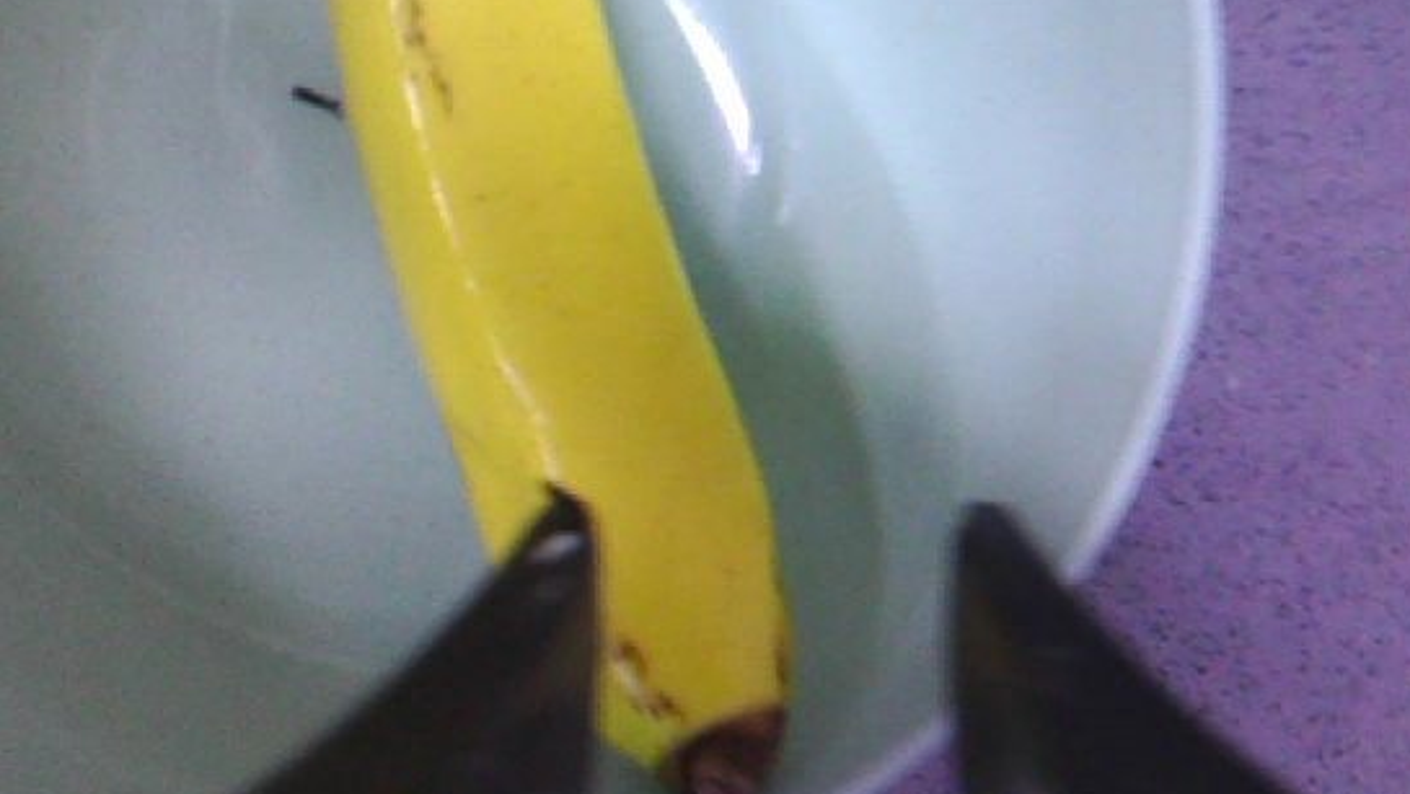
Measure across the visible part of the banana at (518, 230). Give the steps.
True size: about 3.9 cm
Endpoints: (395, 265), (656, 193)
Size in the image = sqrt((656 - 395)^2 + (265 - 193)^2) = 271 px
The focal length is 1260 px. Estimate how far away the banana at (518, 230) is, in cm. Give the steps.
Distance = focal length * true size / size in the image = 1260 * 3.9 / 271 = 18.1 cm
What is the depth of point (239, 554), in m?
0.185
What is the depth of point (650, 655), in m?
0.157
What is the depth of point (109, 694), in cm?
14.4
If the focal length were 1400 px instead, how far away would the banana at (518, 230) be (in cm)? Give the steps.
Distance = focal length * true size / size in the image = 1400 * 3.9 / 271 = 20.1 cm
